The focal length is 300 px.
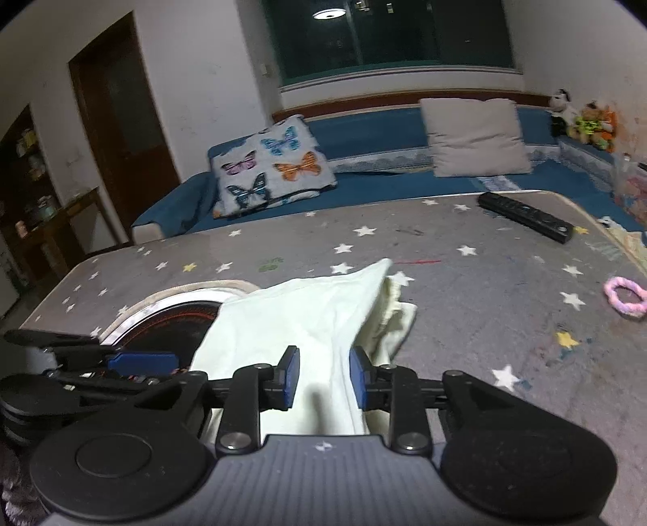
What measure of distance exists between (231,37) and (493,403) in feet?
6.973

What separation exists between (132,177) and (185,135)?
0.778 m

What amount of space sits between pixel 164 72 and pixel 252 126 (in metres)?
0.809

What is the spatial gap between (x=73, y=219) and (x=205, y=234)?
9.669 feet

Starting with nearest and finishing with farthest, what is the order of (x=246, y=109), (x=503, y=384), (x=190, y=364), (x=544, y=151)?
(x=503, y=384)
(x=190, y=364)
(x=544, y=151)
(x=246, y=109)

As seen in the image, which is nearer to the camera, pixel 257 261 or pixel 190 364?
pixel 190 364

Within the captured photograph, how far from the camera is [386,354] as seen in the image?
22.2cm

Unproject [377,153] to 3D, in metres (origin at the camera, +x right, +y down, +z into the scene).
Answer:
(0.314, -0.729, 1.612)

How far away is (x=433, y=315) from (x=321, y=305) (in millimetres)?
103

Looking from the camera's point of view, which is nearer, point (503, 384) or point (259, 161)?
point (503, 384)

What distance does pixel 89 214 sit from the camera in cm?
221.9

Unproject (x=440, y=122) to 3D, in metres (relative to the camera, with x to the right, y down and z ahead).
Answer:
(0.636, -0.847, 1.374)

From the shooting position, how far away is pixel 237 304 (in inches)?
11.53

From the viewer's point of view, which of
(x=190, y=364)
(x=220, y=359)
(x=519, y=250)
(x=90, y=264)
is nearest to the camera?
(x=220, y=359)

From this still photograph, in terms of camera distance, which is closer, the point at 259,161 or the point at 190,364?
the point at 190,364

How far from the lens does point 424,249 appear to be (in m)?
0.350

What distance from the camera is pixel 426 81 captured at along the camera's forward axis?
1831 millimetres

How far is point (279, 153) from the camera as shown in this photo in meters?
1.486

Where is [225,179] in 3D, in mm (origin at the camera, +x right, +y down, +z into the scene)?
(-528, -541, 1507)

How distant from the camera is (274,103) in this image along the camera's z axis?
6.234 ft

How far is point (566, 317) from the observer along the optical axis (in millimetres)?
210

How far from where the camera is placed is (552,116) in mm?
1236

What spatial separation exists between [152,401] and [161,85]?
231.4 cm
